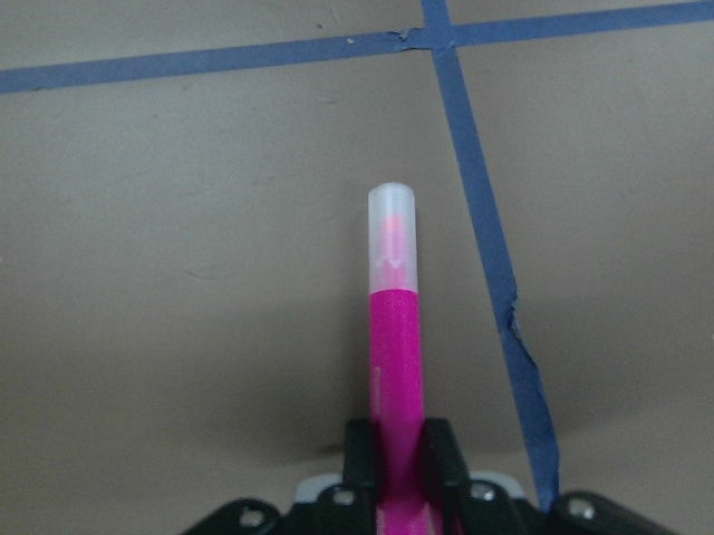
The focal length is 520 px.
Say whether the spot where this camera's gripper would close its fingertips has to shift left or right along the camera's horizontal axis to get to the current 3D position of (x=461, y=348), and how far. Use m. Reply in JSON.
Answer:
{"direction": "right", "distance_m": 0.021}

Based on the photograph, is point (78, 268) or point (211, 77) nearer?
point (78, 268)

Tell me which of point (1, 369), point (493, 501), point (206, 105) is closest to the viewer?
point (493, 501)

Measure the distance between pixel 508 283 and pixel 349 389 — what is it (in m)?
0.06

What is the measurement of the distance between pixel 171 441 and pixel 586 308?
0.14 meters

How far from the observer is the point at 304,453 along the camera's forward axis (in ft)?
0.51

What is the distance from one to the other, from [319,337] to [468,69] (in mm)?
116

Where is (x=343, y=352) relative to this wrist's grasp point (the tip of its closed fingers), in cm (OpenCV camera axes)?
(-1.7, -3.1, 0.5)

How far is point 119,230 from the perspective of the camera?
17.4 cm

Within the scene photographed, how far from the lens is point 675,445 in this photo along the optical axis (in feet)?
0.53

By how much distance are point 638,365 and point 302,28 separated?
17.1cm

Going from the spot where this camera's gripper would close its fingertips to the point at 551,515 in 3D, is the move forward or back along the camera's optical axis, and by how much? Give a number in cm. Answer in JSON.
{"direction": "back", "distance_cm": 5.0}

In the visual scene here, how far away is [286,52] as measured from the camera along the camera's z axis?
0.645 ft

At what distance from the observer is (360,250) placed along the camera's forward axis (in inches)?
6.90

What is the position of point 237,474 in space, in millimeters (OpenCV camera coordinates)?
(-36, 61, 154)

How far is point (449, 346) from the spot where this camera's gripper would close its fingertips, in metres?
0.04

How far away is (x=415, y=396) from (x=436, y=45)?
0.441 feet

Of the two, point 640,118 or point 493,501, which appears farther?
point 640,118

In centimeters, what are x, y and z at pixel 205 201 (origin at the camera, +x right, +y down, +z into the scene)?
(-5.3, -2.3, 17.8)

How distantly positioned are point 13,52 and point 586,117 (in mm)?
215

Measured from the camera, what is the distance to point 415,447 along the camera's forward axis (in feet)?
0.47

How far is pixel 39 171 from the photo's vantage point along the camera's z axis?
0.18 meters

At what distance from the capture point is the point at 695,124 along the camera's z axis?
19.6cm

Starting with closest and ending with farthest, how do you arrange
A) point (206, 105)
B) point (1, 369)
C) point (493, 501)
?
point (493, 501), point (1, 369), point (206, 105)

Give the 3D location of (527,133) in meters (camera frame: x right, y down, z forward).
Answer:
(0.062, -0.050, 0.191)

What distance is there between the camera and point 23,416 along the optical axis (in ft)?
0.51

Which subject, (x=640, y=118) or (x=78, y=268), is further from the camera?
(x=640, y=118)
